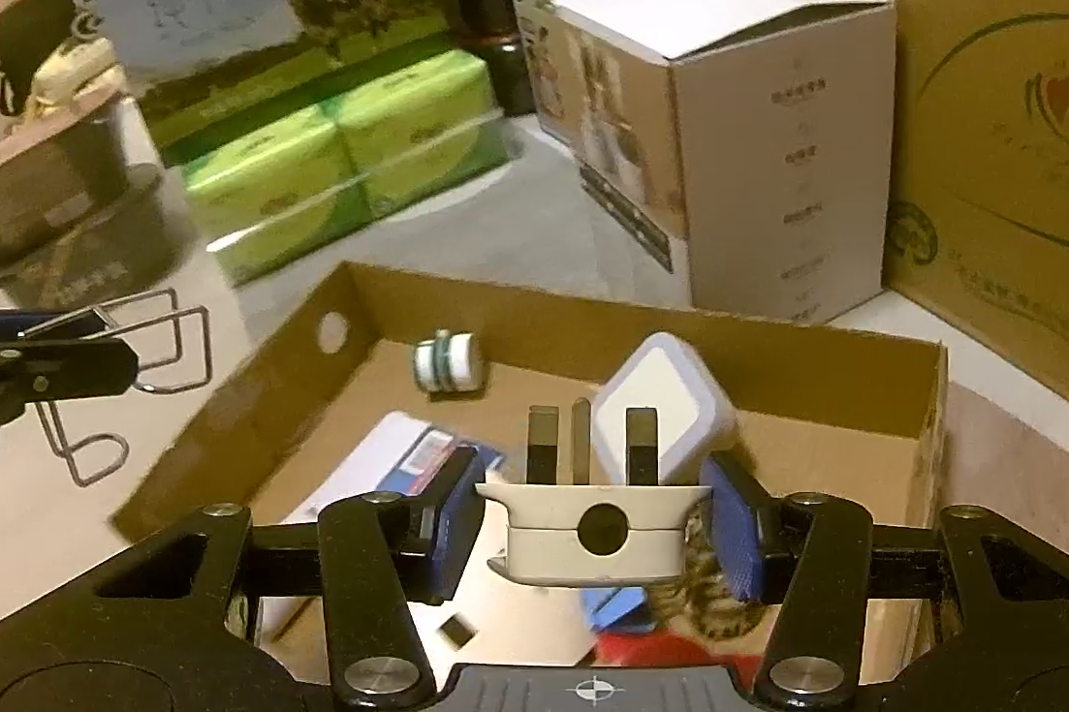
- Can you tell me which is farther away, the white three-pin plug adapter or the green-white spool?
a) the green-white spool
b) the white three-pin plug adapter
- a)
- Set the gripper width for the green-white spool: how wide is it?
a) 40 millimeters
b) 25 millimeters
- a)
